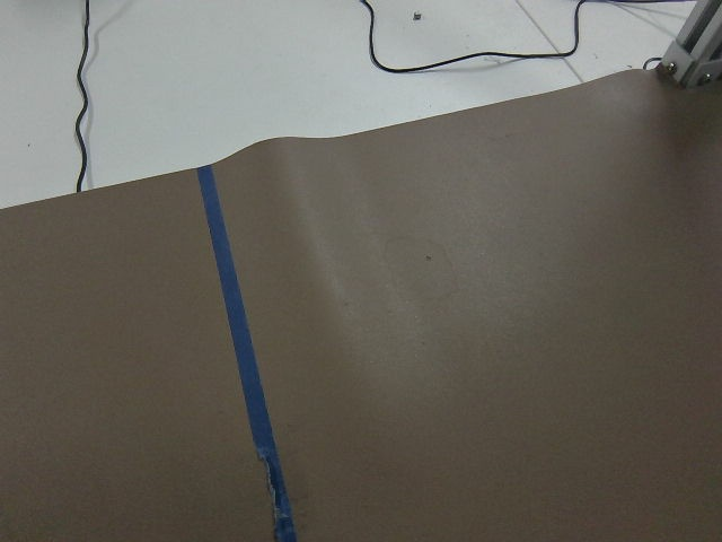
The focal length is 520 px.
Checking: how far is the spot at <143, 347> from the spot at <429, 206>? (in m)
0.195 m
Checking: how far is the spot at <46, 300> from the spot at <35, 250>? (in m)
0.040 m
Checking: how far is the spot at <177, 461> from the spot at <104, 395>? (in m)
0.056 m
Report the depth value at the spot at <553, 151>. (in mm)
376 mm
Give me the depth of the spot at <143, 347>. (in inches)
11.5 in
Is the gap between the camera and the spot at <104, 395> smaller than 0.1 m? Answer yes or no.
No
